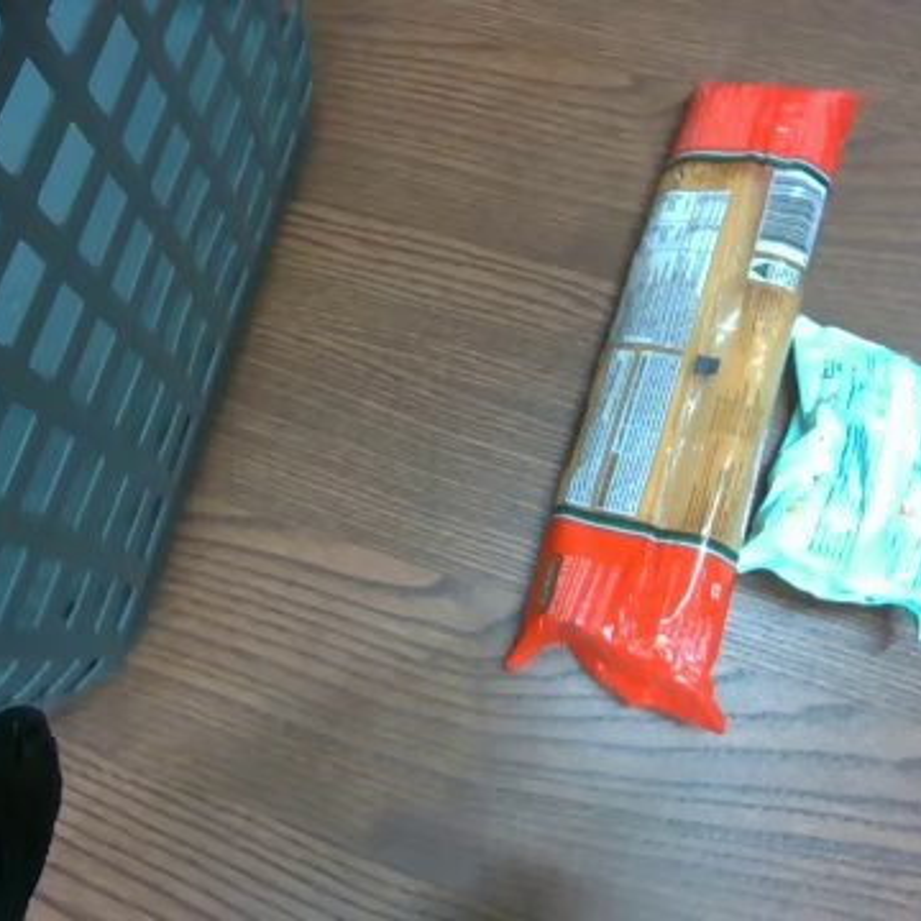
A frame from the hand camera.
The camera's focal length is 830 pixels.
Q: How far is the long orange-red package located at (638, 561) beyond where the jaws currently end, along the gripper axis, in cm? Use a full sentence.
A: Measured along the approach axis, the fingertips are short of the long orange-red package located at (638, 561) by 20.8 centimetres.
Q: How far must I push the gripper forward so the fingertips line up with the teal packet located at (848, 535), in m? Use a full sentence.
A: The approach depth from the fingertips to the teal packet located at (848, 535) is about 0.217 metres.
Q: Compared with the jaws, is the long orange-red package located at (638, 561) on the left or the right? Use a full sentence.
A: Relative to my fingers, the long orange-red package located at (638, 561) is on my right.
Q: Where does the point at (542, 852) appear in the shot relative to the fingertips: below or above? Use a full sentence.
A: In the shot, the point at (542, 852) is below the fingertips.
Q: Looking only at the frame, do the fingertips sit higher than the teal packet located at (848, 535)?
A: No.
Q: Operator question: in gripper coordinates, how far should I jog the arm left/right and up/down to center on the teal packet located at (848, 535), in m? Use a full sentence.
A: Aligning the claw with the teal packet located at (848, 535) in the gripper frame takes 0.148 metres to the right and 0.101 metres down.
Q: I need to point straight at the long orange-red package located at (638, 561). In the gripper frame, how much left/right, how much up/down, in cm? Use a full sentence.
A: Aligning the claw with the long orange-red package located at (638, 561) in the gripper frame takes 6.3 centimetres to the right and 10.8 centimetres down.
